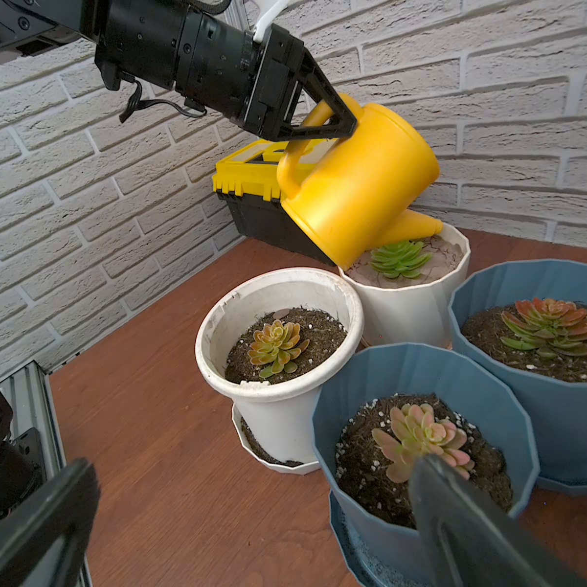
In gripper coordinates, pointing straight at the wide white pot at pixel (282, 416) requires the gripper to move down.
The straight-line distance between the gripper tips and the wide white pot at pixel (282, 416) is 20.7 cm.
